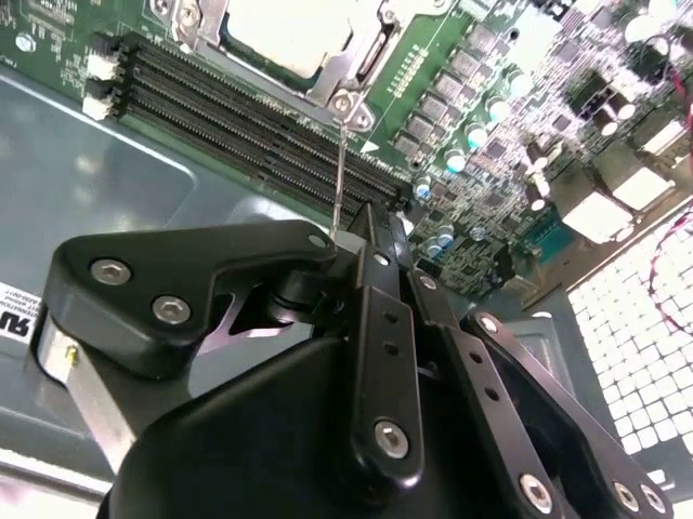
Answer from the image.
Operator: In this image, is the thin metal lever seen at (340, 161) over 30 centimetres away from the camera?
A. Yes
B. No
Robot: B
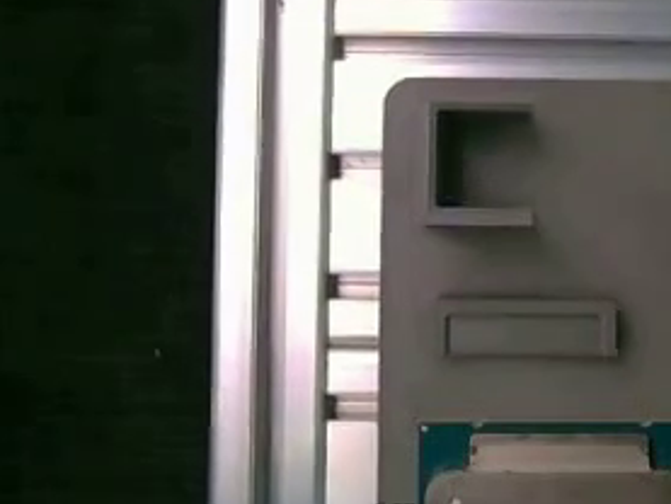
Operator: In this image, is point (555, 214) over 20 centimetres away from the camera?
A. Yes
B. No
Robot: A
